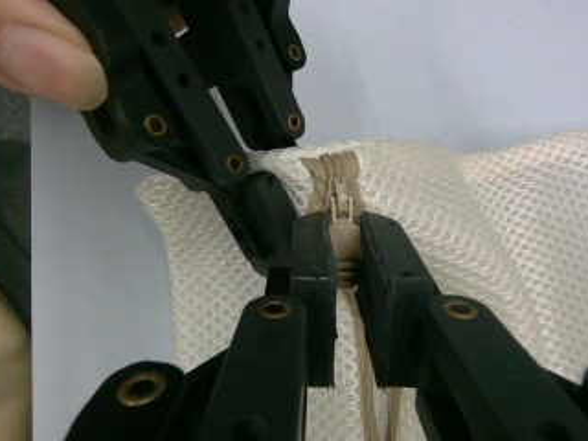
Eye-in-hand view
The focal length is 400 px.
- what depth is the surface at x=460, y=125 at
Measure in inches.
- 7.8 in
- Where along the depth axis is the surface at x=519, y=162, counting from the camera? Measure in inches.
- 6.6 in
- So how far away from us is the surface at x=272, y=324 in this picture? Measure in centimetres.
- 6.4 cm
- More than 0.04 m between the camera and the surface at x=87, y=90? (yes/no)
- yes
